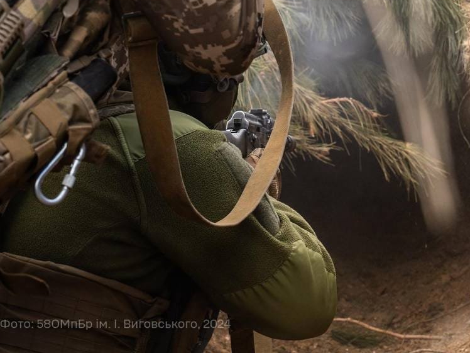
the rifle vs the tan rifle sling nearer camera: The tan rifle sling.
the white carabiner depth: 3.9 ft.
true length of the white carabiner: 0.3 ft.
